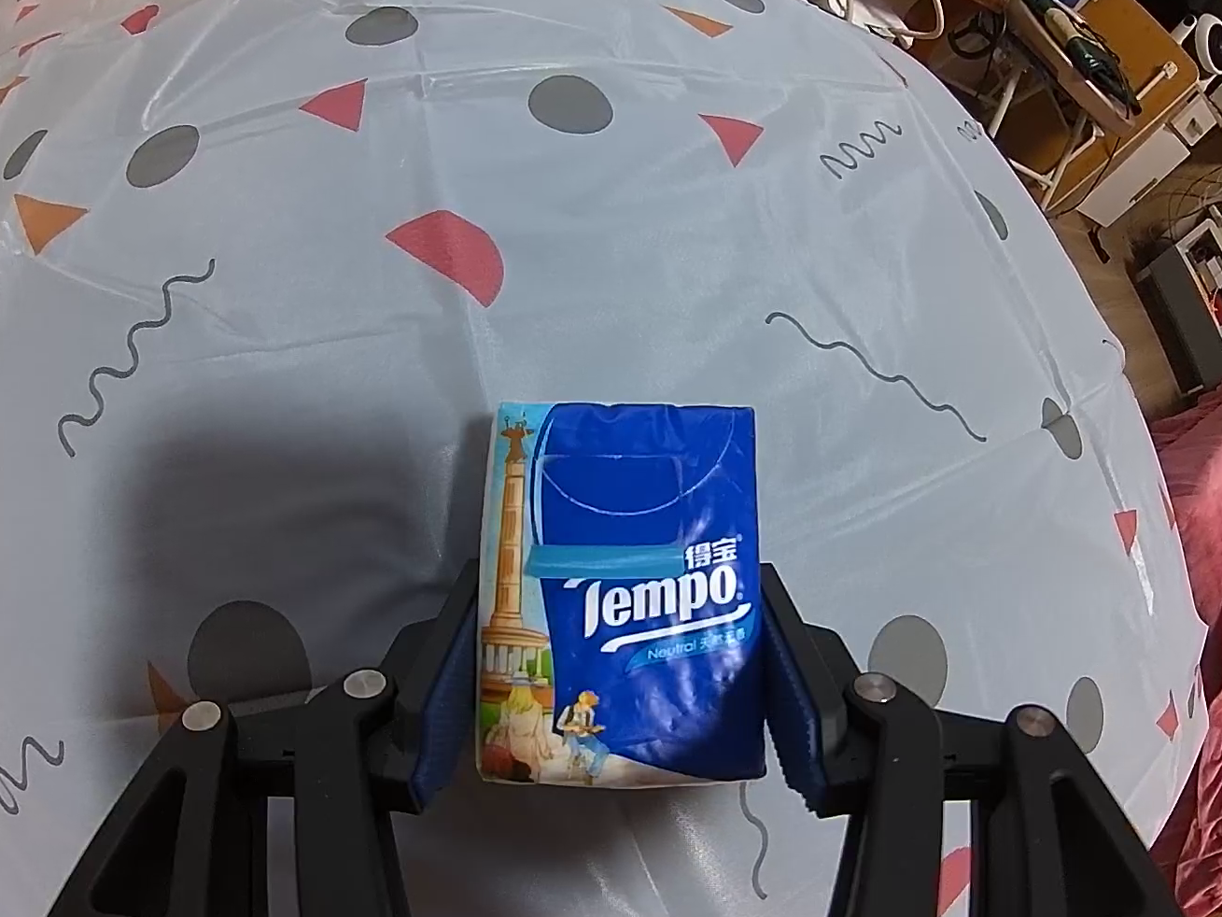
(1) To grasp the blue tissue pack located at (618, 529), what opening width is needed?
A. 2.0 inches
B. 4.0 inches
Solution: A. 2.0 inches
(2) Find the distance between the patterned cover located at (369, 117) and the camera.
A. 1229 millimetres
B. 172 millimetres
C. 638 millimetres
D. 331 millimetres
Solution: B. 172 millimetres
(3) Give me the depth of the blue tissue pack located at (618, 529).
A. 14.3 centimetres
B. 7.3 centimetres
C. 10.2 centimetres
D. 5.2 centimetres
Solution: C. 10.2 centimetres
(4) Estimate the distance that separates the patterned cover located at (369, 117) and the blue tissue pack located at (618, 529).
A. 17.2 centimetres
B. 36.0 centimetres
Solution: A. 17.2 centimetres
